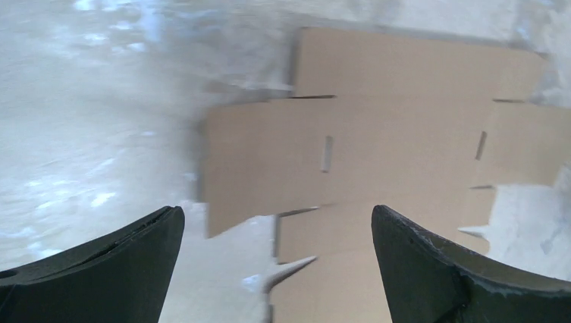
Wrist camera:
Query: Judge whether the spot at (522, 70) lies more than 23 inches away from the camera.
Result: No
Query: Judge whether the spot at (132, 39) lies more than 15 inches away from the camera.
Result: No
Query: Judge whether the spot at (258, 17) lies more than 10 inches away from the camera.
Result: No
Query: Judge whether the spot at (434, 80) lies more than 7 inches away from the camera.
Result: Yes
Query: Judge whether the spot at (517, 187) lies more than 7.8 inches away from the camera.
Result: Yes
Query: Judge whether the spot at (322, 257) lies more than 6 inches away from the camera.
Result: Yes
